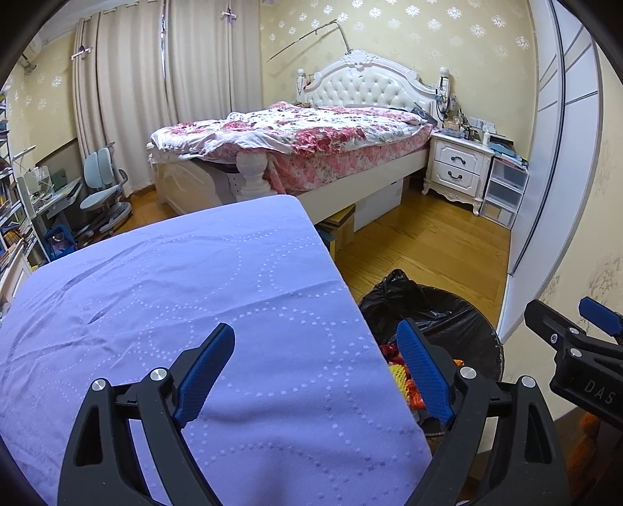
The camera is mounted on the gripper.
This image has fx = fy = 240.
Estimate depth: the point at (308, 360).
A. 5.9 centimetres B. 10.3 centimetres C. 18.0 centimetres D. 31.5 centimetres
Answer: C. 18.0 centimetres
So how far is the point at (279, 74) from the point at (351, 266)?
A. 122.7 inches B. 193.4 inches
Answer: A. 122.7 inches
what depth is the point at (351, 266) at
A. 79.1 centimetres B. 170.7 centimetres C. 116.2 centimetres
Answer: C. 116.2 centimetres
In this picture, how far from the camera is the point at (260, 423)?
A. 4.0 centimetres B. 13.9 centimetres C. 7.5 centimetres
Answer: B. 13.9 centimetres
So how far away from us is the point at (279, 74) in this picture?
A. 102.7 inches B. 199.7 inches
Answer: A. 102.7 inches
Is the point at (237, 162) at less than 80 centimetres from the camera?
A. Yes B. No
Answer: A. Yes
